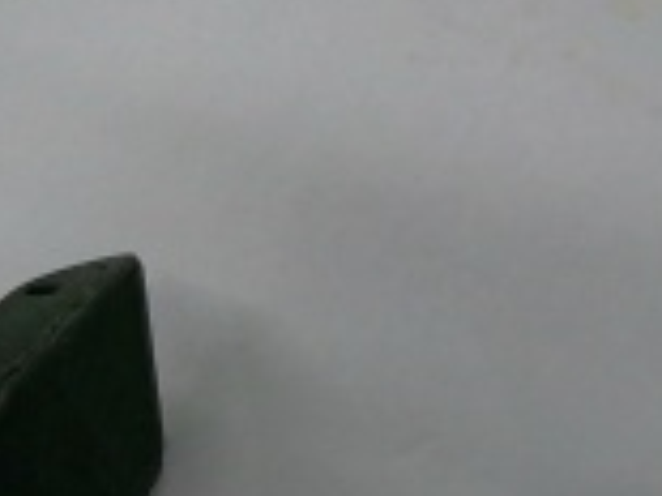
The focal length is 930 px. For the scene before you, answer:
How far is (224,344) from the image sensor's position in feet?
0.382

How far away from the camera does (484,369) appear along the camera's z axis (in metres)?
0.109

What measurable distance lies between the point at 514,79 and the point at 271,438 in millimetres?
58

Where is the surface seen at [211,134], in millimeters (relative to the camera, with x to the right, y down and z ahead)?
(-16, -15, 131)

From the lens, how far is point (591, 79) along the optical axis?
0.410 ft

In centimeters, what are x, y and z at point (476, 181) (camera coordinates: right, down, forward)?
(1.9, -0.9, 12.1)

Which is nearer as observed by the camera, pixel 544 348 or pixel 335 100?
pixel 544 348

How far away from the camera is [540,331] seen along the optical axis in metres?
0.110

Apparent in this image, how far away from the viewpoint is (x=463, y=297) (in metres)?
0.114

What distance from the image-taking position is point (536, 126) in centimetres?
12.3

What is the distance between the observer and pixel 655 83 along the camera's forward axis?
123mm

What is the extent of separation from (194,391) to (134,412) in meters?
0.022

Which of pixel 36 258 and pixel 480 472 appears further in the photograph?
pixel 36 258

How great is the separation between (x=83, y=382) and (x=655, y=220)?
0.233 feet

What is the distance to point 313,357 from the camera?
11.4cm

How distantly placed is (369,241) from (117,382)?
1.59 inches

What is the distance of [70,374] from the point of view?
82mm

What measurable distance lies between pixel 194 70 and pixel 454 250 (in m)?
0.047

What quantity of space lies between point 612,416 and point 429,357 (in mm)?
23

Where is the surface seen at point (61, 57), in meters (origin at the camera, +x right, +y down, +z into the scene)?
(-0.038, -0.027, 0.141)
